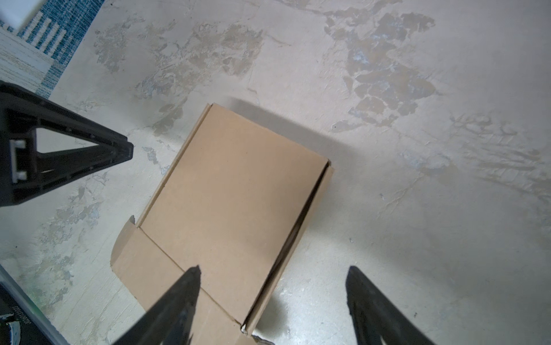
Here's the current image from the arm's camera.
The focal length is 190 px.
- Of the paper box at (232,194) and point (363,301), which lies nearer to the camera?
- Point (363,301).
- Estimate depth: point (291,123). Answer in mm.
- 248 mm.
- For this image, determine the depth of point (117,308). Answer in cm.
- 25.1 cm.
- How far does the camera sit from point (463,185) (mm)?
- 187 mm.
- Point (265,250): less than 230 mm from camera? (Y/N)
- Y.
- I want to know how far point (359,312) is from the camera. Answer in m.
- 0.082 m.
